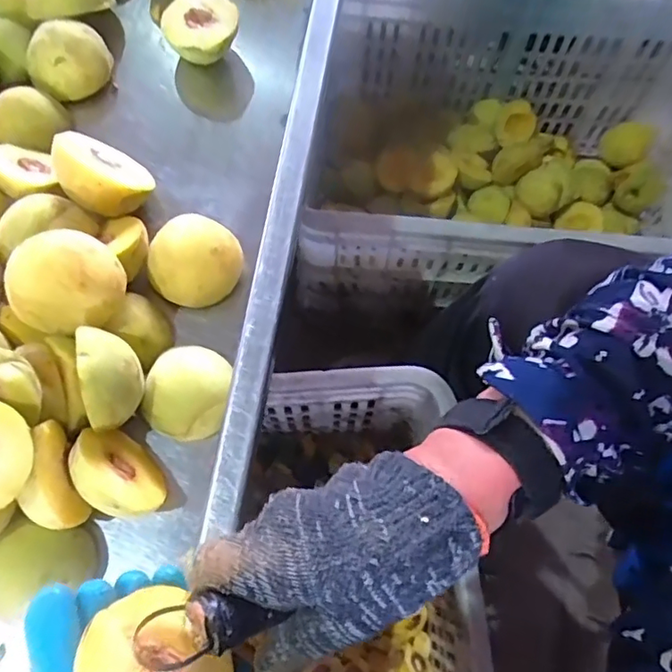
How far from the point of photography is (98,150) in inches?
15.81

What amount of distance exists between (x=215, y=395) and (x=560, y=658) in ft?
1.832

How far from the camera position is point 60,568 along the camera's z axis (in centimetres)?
30.4

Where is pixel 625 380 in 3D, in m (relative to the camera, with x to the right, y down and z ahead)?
(0.133, 0.021, 0.263)

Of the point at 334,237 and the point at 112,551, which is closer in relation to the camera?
the point at 112,551

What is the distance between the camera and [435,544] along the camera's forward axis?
0.228 metres

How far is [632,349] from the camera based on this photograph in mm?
267

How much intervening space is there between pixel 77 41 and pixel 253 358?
12.02 inches

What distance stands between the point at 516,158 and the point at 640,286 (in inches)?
20.07

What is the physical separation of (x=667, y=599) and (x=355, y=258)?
1.537 ft

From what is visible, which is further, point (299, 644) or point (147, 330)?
point (147, 330)

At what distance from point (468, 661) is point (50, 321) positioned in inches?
16.24

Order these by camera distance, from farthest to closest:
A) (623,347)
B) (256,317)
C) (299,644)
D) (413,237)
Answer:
(413,237)
(256,317)
(623,347)
(299,644)

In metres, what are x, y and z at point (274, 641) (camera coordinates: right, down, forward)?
(-0.028, 0.140, 0.244)

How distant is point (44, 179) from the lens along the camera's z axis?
1.301 feet

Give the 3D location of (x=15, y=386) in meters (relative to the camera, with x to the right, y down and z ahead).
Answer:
(-0.172, 0.027, 0.288)

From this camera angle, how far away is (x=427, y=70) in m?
0.809

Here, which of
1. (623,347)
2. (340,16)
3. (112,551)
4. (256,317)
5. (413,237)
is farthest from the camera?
(340,16)

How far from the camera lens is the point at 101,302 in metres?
0.335

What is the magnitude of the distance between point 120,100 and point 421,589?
0.439 meters

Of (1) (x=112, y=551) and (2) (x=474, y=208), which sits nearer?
(1) (x=112, y=551)

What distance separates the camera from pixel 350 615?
0.230 metres

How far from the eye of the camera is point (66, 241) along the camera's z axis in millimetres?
332
